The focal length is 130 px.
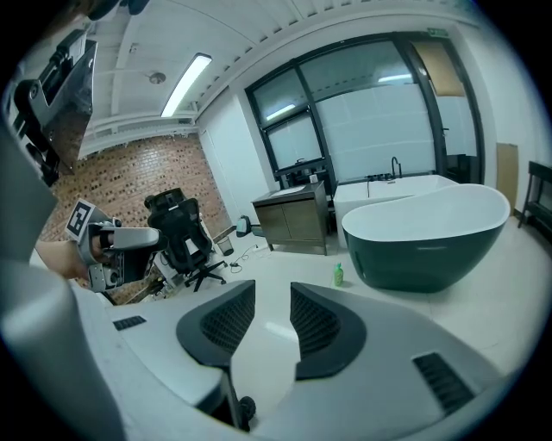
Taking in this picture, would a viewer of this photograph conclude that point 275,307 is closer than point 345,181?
Yes

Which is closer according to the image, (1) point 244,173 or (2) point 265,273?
(2) point 265,273

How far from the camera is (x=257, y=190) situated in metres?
2.203

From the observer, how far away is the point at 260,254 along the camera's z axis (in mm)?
1806

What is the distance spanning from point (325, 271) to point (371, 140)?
174.6 centimetres

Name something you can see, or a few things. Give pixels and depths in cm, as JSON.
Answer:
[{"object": "bottle", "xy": [339, 275], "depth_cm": 92.1}]

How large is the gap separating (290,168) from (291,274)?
1584mm

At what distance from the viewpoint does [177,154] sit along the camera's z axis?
6.578 feet

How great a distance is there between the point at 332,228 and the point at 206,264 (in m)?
2.015

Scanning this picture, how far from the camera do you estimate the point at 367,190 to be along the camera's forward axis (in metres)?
1.461

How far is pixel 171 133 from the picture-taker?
184.4 centimetres

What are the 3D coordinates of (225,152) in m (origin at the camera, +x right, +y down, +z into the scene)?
(-0.890, -1.279, 2.178)

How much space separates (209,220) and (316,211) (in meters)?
2.302

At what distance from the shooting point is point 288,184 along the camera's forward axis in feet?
7.301

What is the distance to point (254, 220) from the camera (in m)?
2.605

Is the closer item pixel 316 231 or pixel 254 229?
pixel 316 231

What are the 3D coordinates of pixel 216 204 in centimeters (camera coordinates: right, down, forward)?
(-128.0, -36.5, 280.2)

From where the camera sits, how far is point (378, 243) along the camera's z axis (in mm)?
598
